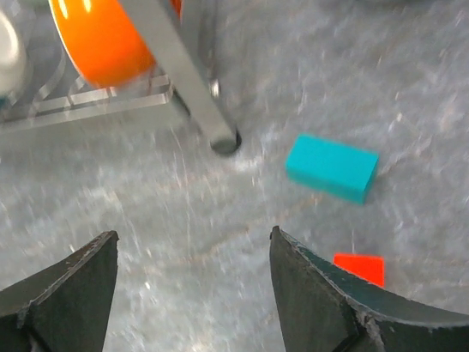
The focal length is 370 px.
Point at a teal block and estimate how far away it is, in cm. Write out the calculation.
Location: (328, 166)
Edges: (290, 153), (372, 180)
Span in pixels = √((372 − 290)² + (180 − 153)²) = 86 px
Actual span ≈ 5.1 cm
Distance from the camera = focal length × actual span ÷ span in pixels = 370 × 5.1 ÷ 86 = 21.9 cm
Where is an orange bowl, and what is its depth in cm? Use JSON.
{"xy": [109, 53], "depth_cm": 23.0}
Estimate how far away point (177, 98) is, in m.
0.228
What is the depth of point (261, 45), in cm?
30.6
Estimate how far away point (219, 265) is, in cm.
25.3
